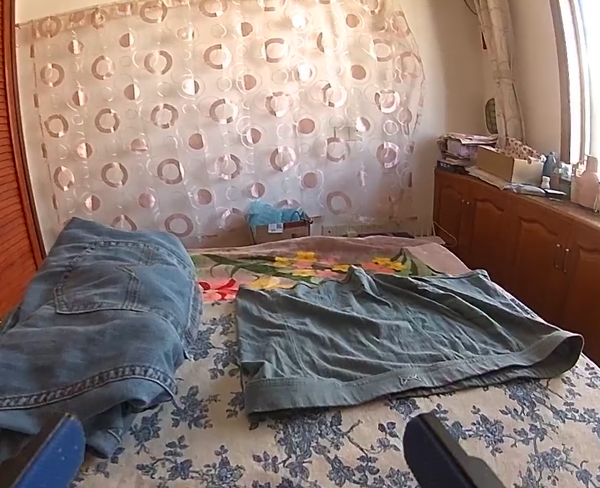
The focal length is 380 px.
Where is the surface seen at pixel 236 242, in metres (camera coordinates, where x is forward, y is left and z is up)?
(2.242, 0.375, 0.013)

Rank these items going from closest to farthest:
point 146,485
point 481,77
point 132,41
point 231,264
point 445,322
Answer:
point 146,485, point 445,322, point 231,264, point 132,41, point 481,77

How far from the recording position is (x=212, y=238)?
221.5 centimetres

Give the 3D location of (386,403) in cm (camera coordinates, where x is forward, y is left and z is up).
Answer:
(31.9, -8.2, -14.0)

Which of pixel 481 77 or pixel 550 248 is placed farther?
pixel 481 77

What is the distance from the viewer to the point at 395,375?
1.117 ft

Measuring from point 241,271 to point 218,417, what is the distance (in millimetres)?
1038

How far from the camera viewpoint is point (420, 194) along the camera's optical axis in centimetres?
235.2

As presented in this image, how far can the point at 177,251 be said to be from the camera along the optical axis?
0.436 meters

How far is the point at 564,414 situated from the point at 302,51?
2.143 metres

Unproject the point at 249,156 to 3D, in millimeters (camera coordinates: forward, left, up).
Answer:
(2141, 278, 503)

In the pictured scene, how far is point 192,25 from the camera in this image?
1.838m

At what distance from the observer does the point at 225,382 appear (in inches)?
13.75

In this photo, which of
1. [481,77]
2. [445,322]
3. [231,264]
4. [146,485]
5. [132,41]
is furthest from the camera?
[481,77]

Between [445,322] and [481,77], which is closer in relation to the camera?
[445,322]

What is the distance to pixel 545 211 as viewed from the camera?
1.428m

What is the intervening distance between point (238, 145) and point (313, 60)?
0.672 meters

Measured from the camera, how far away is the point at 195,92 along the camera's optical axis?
1.964 metres

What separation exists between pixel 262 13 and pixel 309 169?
97.5 cm

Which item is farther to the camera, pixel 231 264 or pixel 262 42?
pixel 262 42

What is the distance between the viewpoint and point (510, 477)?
225 mm

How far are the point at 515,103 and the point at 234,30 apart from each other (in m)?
1.642

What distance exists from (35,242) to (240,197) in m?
1.246
